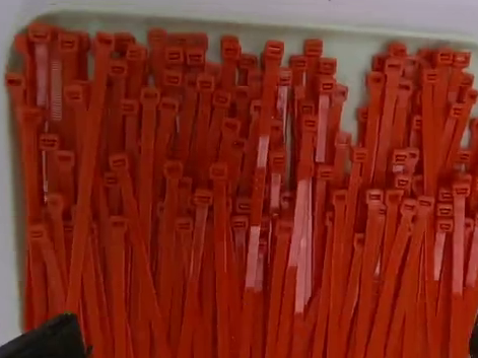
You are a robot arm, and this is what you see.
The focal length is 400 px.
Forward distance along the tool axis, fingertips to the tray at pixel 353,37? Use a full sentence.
The fingertips would draw even with the tray at pixel 353,37 after a forward move of 15.5 cm.

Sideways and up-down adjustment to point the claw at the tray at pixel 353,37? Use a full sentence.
Centering the claw on the tray at pixel 353,37 means moving it 4.1 cm to the right and 5.2 cm up.

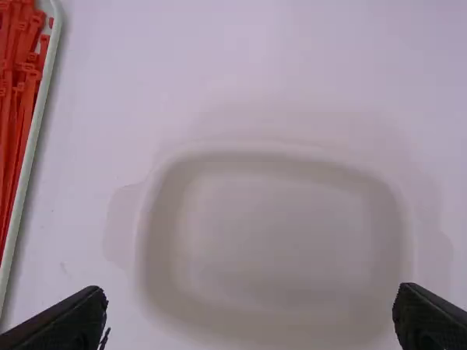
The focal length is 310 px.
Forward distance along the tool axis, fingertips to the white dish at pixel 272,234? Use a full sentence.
The fingertips would draw even with the white dish at pixel 272,234 after a forward move of 13.6 cm.

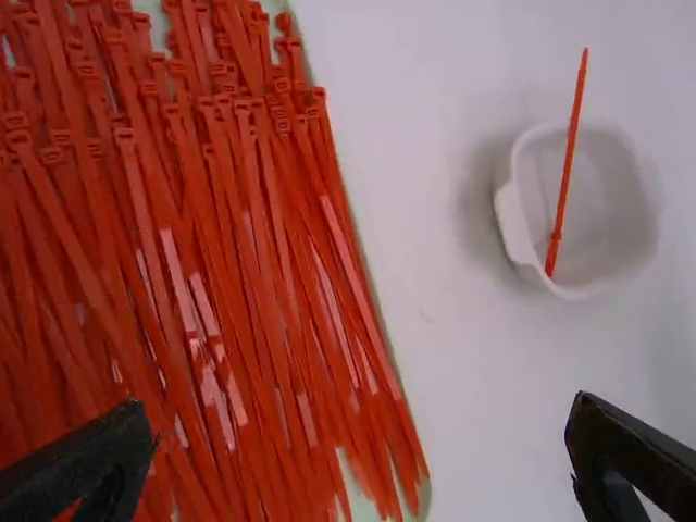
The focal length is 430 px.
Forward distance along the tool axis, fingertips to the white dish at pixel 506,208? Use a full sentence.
The fingertips would draw even with the white dish at pixel 506,208 after a forward move of 22.2 cm.

